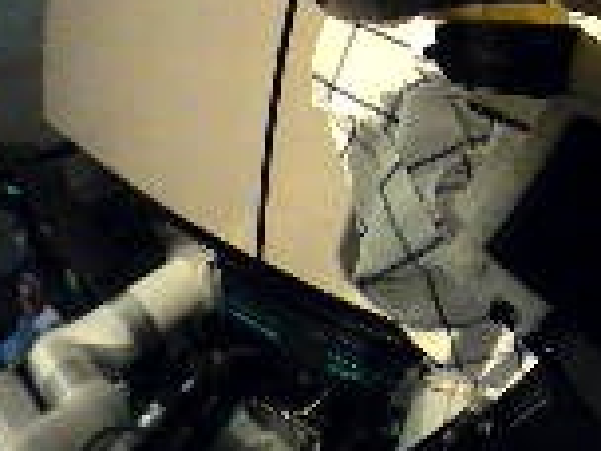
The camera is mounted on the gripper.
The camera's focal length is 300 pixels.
Operator: In this picture, how far from the camera is the surface at (207, 227) (cm)? Number only.
Robot: 41.3
Operator: If I'm looking through this camera, how far away is the surface at (421, 140) (cm)? Number only.
Robot: 18.6
Operator: Give me the depth of the surface at (369, 33). Give it in cm. Number only.
Robot: 19.8
